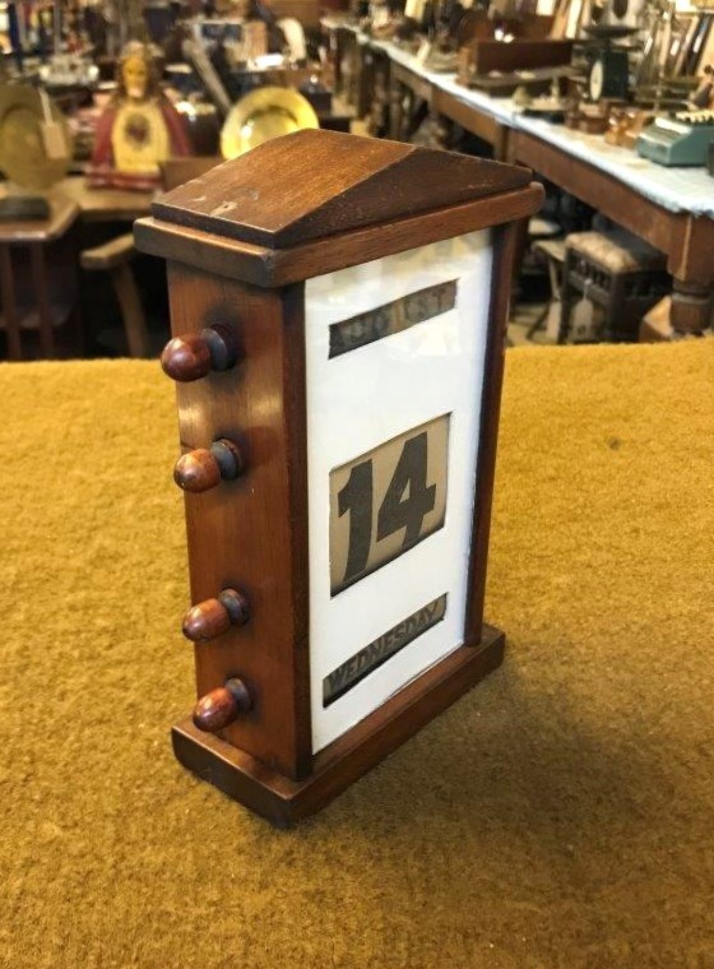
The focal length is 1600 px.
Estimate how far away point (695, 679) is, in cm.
72.6
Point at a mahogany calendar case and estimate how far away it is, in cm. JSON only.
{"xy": [334, 451], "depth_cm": 60.7}
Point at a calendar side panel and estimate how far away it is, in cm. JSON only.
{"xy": [254, 506], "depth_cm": 60.3}
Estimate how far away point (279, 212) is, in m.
0.560
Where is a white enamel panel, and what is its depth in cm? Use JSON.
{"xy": [379, 418], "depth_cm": 62.4}
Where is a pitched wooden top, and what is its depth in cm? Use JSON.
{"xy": [329, 189], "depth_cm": 57.3}
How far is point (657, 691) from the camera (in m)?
0.719
